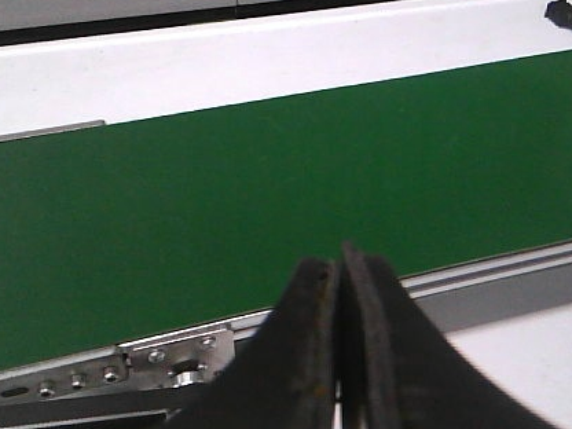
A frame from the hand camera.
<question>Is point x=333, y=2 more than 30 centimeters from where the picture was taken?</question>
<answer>yes</answer>
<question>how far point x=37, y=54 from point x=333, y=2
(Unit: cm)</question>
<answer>approximately 25.9 centimeters</answer>
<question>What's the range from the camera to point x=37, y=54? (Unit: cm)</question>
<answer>approximately 57.0 centimeters</answer>
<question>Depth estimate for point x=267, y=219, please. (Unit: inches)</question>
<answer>approximately 14.7 inches</answer>
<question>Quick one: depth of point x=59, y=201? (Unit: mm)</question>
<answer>approximately 384 millimeters</answer>
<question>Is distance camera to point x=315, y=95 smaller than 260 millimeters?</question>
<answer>no</answer>
